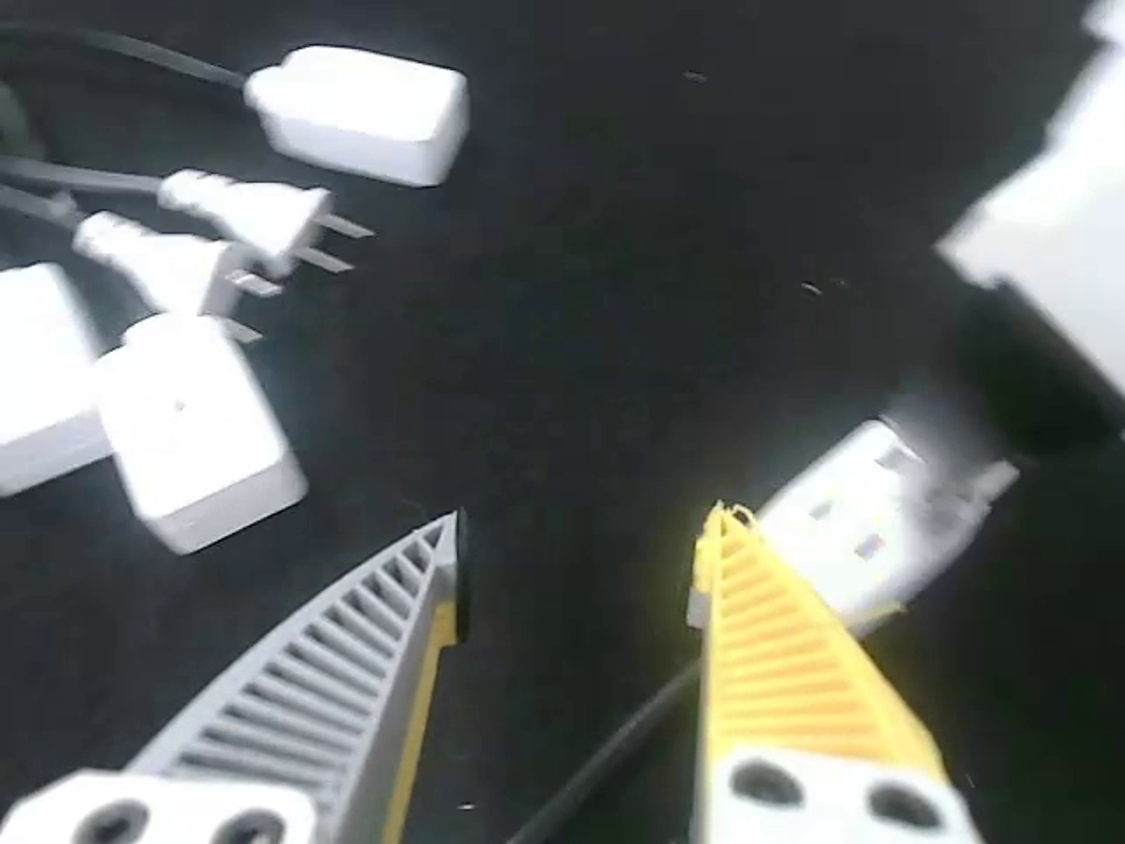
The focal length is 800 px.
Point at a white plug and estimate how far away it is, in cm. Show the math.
Position in the image: (345, 109)
Edge pixels: (343, 169), (367, 53)
Size in the image = sqrt((367 - 343)**2 + (169 - 53)**2) = 118 px
Actual size ~ 3.4 cm
Distance from the camera = focal length * actual size / size in the image = 800 * 3.4 / 118 = 23.1 cm
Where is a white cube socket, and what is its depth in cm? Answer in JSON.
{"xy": [208, 466], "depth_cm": 16.5}
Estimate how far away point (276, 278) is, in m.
0.212
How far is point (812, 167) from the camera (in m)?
0.245
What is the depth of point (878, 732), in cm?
8.3
